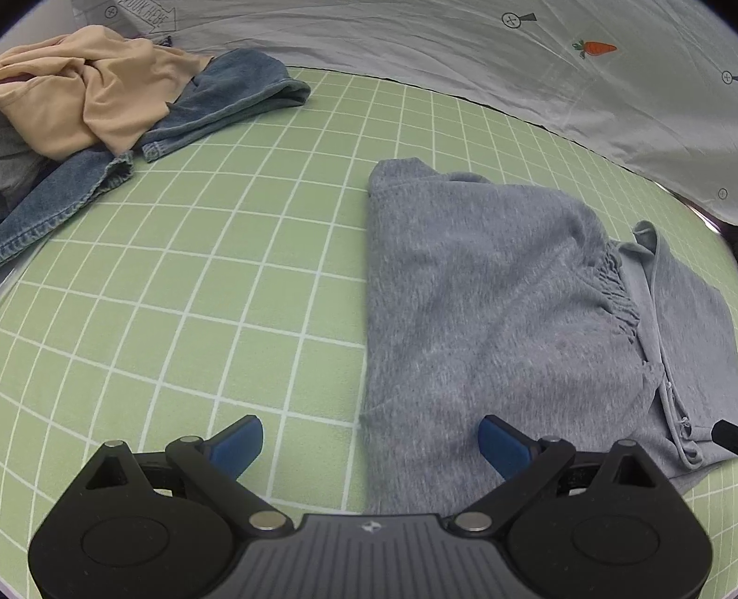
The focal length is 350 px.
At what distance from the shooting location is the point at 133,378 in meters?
0.169

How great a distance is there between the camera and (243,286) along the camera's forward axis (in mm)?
214

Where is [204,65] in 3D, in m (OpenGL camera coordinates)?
(-0.237, 0.354, -0.386)

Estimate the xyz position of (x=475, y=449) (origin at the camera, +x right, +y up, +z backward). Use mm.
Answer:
(50, -68, -145)

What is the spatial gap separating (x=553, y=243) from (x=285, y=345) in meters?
0.194

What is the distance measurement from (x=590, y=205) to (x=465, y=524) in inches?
16.44

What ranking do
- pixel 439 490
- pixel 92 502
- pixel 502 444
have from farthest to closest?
pixel 439 490
pixel 502 444
pixel 92 502

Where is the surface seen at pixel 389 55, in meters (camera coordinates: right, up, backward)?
(0.032, 0.385, -0.448)

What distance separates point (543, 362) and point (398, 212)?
0.131 meters

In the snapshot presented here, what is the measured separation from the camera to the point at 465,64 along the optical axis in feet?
1.455

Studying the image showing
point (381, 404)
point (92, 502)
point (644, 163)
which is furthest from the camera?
point (644, 163)

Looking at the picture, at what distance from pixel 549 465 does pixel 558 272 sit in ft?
0.501

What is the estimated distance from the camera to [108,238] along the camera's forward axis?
22.3 cm

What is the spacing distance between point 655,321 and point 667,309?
0.113 ft

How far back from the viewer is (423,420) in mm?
146

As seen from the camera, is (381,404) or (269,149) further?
(269,149)

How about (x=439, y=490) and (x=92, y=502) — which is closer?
(x=92, y=502)

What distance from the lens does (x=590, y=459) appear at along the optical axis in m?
0.079

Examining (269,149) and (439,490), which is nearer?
(439,490)

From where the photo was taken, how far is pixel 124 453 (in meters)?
0.074

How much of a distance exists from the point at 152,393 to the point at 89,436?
52mm

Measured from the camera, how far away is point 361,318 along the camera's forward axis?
0.701ft

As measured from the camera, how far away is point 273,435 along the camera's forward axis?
16.6 cm
